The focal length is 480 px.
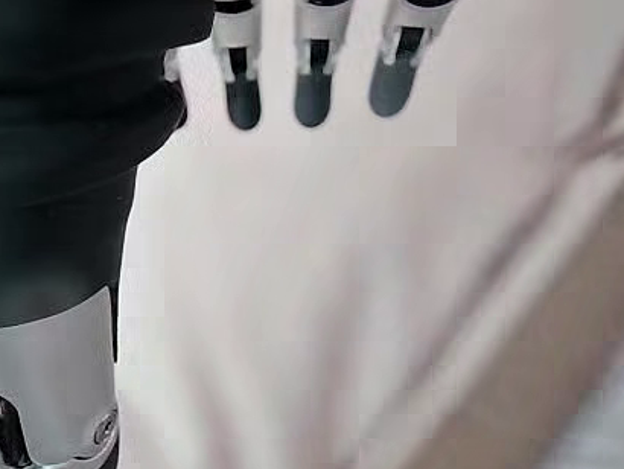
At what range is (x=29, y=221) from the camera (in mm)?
54

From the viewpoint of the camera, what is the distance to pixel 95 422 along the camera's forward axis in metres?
0.07

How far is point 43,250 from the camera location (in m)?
0.06

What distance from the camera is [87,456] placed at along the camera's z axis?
0.08 metres

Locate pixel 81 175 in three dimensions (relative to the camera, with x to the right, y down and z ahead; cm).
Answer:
(-2.8, -0.7, 5.5)

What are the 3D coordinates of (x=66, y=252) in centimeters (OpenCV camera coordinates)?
(-3.2, 0.2, 5.9)

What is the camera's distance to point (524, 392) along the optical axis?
418 mm

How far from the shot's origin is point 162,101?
64 mm

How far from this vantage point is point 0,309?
0.06 m

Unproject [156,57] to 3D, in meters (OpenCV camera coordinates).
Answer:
(-0.020, -0.023, 0.062)

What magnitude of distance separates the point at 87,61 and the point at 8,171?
1.5 centimetres

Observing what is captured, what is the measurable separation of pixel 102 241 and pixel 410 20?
115mm

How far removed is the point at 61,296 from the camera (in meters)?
0.06

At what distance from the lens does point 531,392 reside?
16.49 inches
